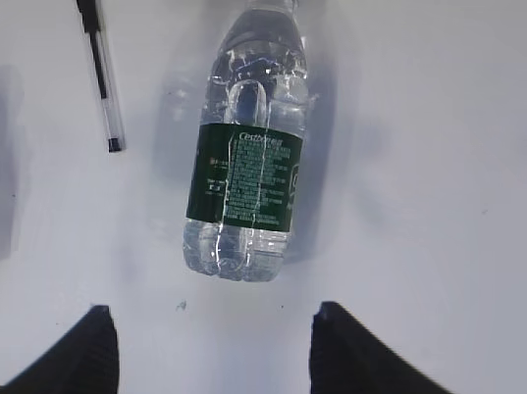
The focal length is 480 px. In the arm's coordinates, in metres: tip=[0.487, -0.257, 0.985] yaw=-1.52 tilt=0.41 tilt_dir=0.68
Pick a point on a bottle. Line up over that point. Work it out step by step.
Bottle: pixel (242, 195)
Where the gripper would land: (271, 239)
Gap right in the picture ≈ -0.015 m
Gap up in the picture ≈ 0.023 m
Picture right, in the arm's axes = (cos(yaw), sin(yaw)) = (cos(-1.52), sin(-1.52)) = (0.051, -0.999)
Picture up, in the arm's axes = (-sin(yaw), cos(yaw)) = (0.999, 0.051)
Move = gap right × picture right + gap up × picture up = -0.015 × (0.051, -0.999) + 0.023 × (0.999, 0.051) = (0.022, 0.016) m
New position = tip + move = (0.487, -0.257) + (0.022, 0.016) = (0.509, -0.241) m
Distance to move = √(0.022² + 0.016²) = 0.027 m
Lined up already (within 0.02 m)? 0.027 ≥ 0.02, so no
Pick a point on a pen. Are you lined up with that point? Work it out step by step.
Pen: pixel (116, 142)
Where the gripper would land: (271, 239)
Gap right in the picture ≈ -0.111 m
Gap up in the picture ≈ 0.055 m
Picture right, in the arm's axes = (cos(yaw), sin(yaw)) = (cos(-1.52), sin(-1.52)) = (0.051, -0.999)
Picture up, in the arm's axes = (-sin(yaw), cos(yaw)) = (0.999, 0.051)
Move = gap right × picture right + gap up × picture up = -0.111 × (0.051, -0.999) + 0.055 × (0.999, 0.051) = (0.049, 0.114) m
New position = tip + move = (0.487, -0.257) + (0.049, 0.114) = (0.536, -0.143) m
Distance to move = √(0.049² + 0.114²) = 0.124 m
Lined up (within 0.02 m)? 0.124 ≥ 0.02, so no
